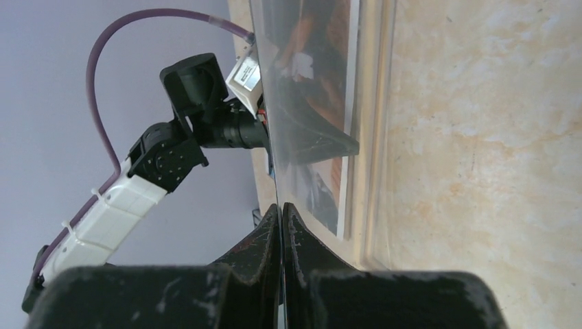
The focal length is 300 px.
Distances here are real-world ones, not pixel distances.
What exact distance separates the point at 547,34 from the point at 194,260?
0.85 m

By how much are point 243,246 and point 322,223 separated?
43.6 cm

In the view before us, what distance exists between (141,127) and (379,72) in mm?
606

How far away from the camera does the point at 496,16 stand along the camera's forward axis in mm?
219

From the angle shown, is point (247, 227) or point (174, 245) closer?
point (174, 245)

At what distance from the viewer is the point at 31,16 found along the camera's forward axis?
60.0 centimetres

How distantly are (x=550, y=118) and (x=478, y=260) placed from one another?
14.0cm

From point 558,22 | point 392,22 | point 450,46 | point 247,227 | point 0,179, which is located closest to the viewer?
point 558,22

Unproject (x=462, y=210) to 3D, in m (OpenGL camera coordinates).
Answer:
(0.162, -0.041, -0.277)

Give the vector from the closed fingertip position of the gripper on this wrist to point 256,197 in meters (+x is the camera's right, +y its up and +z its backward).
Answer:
(-0.100, -0.071, -0.742)

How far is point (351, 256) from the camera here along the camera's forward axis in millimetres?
466

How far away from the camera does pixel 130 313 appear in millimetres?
30

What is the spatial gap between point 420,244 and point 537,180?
0.472 ft

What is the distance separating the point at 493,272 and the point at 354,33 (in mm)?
288

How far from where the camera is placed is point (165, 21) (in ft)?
2.32

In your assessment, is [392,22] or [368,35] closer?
[392,22]

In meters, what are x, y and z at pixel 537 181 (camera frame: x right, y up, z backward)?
(0.183, -0.011, -0.218)

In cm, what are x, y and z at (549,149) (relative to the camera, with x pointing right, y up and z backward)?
(18.3, 1.2, -20.8)

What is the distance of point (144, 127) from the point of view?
72.3 cm

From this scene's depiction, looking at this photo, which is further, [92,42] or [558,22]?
[92,42]

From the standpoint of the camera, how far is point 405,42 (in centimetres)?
29.5

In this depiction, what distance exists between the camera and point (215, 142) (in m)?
0.38

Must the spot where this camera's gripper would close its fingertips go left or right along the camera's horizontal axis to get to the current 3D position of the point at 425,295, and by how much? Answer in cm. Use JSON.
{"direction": "right", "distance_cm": 1.8}

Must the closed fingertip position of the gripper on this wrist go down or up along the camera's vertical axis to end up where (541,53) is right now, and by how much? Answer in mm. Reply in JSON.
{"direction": "up", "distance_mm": 98}

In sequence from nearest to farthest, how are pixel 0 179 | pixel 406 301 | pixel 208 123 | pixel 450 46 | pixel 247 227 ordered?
pixel 406 301 < pixel 450 46 < pixel 208 123 < pixel 0 179 < pixel 247 227

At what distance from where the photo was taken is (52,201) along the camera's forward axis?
2.172 feet

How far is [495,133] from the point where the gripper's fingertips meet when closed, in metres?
0.20
